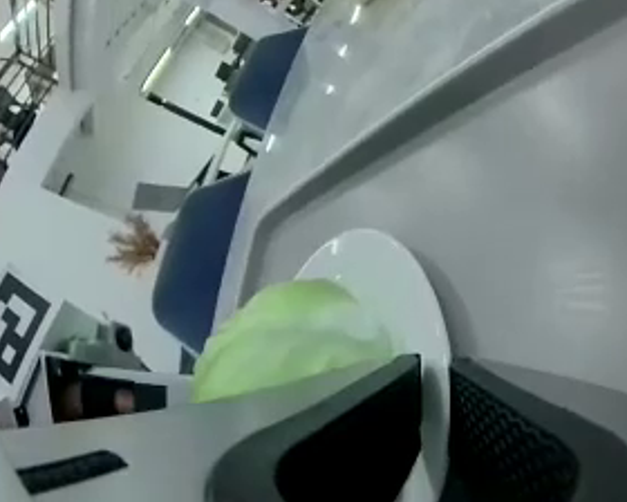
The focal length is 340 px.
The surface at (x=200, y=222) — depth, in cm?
Depth: 68.9 cm.
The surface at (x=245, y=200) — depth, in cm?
Depth: 60.7 cm.
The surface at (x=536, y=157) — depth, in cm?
Depth: 10.0 cm.
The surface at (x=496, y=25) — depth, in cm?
Depth: 15.7 cm.
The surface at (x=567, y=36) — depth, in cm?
Depth: 9.1 cm.
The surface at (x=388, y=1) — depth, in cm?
Depth: 34.1 cm.
